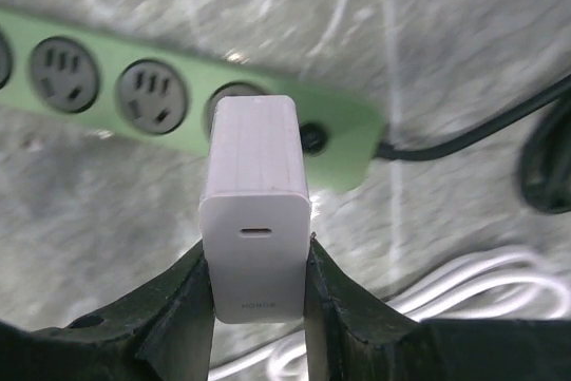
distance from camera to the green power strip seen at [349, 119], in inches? 7.7 in.
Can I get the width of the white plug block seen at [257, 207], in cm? 2.8 cm.
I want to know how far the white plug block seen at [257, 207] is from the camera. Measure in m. 0.106 m.
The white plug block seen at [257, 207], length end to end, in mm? 75 mm.
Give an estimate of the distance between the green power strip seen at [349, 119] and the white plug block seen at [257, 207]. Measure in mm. 106 mm.
